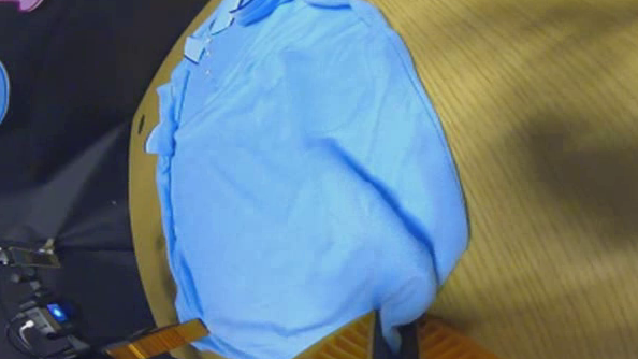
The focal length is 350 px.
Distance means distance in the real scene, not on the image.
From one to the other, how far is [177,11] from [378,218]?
71.2 centimetres

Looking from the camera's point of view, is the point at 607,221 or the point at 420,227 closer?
the point at 607,221

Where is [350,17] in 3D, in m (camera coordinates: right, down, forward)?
(0.019, -0.141, 0.237)

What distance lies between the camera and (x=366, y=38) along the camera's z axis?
0.727 feet

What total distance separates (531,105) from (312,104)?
158 mm

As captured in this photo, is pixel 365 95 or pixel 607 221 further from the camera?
pixel 365 95

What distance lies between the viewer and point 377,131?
0.200 meters

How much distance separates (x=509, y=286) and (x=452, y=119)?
100mm

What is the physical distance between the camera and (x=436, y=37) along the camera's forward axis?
177 millimetres

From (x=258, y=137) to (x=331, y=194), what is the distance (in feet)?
0.383

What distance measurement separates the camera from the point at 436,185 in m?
0.165

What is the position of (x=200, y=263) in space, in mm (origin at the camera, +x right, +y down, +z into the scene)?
(-141, 107, 370)

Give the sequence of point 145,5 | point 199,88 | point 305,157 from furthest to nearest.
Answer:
point 145,5 > point 199,88 > point 305,157

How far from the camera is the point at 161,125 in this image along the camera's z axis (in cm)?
46.6

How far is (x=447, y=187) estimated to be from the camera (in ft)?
0.528

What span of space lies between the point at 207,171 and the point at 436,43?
0.284m

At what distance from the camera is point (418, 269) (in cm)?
16.1

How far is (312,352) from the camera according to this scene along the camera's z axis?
10.7 cm

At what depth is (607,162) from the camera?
10.5cm

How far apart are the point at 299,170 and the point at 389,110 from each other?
8.6cm

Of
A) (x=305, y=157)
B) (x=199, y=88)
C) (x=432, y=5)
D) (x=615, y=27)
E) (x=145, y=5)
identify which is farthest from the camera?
(x=145, y=5)

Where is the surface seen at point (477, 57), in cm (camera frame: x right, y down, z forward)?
(8.0, -7.4, 15.5)

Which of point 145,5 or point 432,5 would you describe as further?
point 145,5
